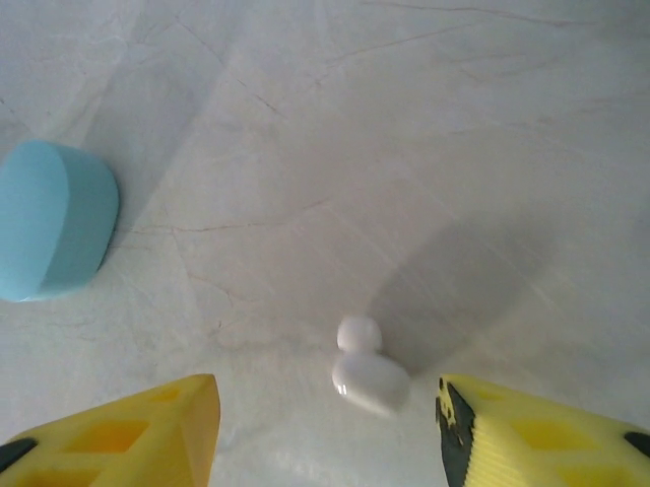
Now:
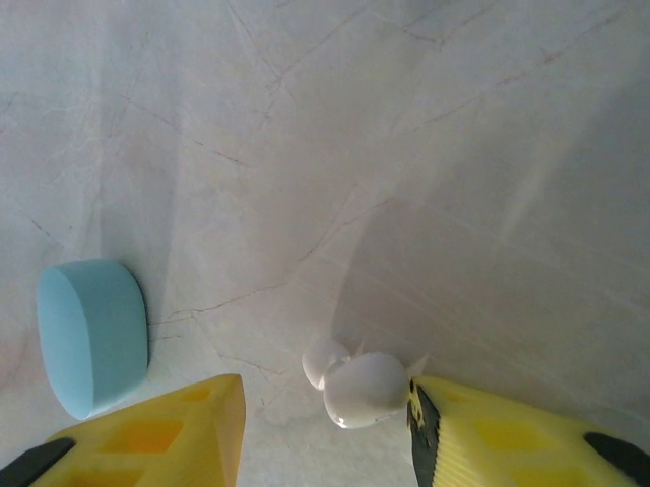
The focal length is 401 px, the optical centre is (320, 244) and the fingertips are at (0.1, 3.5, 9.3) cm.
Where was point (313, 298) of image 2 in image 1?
[307, 243]
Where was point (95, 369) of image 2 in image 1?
[56, 254]
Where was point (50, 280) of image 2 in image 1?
[33, 153]
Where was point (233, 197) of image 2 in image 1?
[259, 138]
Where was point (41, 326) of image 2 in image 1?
[2, 192]
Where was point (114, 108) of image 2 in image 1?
[156, 19]
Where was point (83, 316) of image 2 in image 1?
[66, 198]
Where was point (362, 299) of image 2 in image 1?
[351, 253]
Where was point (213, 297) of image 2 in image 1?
[202, 221]
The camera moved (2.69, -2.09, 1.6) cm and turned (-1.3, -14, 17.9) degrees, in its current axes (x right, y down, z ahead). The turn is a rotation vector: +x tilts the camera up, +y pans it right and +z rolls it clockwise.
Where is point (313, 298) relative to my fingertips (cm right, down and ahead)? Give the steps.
In image 1: (307, 243)
Lens distortion: small
With the camera's turn undone = (307, 243) rotated by (1.3, 14, -17.9) degrees = (404, 223)
Shift in x = 404 - 313 = 91 px
Pixels from centre = 404 - 320 = 84 px
Depth = (focal length * move right - pixels from centre * move ahead) / shift = (401 * 2.69 - 84 * 1.6) / 91 = (1078.69 - 134.4) / 91 = 944.29 / 91 = 10.4 cm
Right of the camera = (x - centre x) * depth / focal length = (313 - 320) * 10.4 / 401 = -0.2 cm
Down from the camera = (y - centre y) * depth / focal length = (298 - 244) * 10.4 / 401 = 1.4 cm
Offset = (right, down, depth) - fingertips = (-0.2, 1.4, 10.4) - (0.1, 3.5, 9.3) = (-0.3, -2.1, 1.1) cm
Would the fingertips close on that exact spot? no
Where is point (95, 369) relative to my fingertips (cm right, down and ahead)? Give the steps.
In image 1: (56, 254)
Lens distortion: small
With the camera's turn undone = (56, 254) rotated by (1.3, 14, -17.9) degrees = (190, 302)
Shift in x = 190 - 95 = 95 px
Pixels from centre = 190 - 320 = -130 px
Depth = (focal length * move right - pixels from centre * move ahead) / shift = (401 * 2.69 - (-130) * 1.6) / 95 = (1078.69 - (-208)) / 95 = 1286.69 / 95 = 13.5 cm
Right of the camera = (x - centre x) * depth / focal length = (95 - 320) * 13.5 / 401 = -7.6 cm
Down from the camera = (y - centre y) * depth / focal length = (369 - 244) * 13.5 / 401 = 4.2 cm
Offset = (right, down, depth) - fingertips = (-7.6, 4.2, 13.5) - (0.1, 3.5, 9.3) = (-7.7, 0.7, 4.2) cm
Would the fingertips close on that exact spot? no
